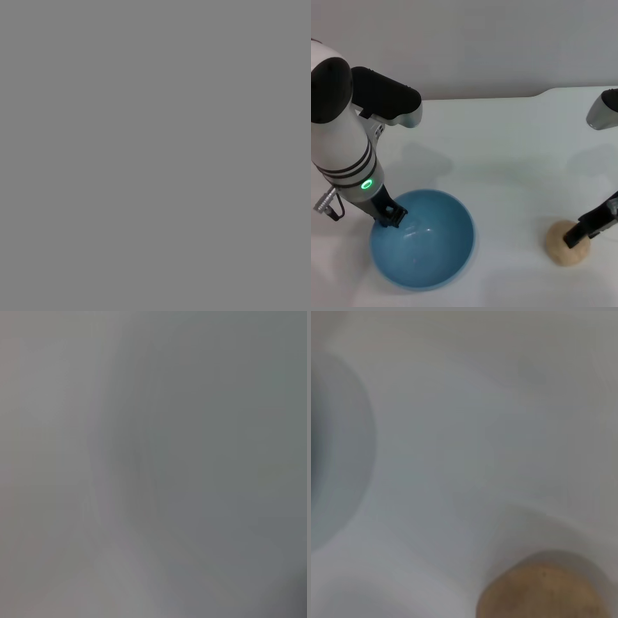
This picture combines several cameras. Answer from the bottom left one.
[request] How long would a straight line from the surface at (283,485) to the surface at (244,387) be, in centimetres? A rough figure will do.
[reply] 3 cm
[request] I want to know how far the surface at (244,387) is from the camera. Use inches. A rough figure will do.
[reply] 10 in
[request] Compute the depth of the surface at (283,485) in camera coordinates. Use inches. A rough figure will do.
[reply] 9 in
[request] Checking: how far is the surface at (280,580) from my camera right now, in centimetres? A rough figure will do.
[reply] 24 cm
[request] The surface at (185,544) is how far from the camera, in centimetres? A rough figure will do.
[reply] 24 cm
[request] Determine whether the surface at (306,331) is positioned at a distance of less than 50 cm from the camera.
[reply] yep
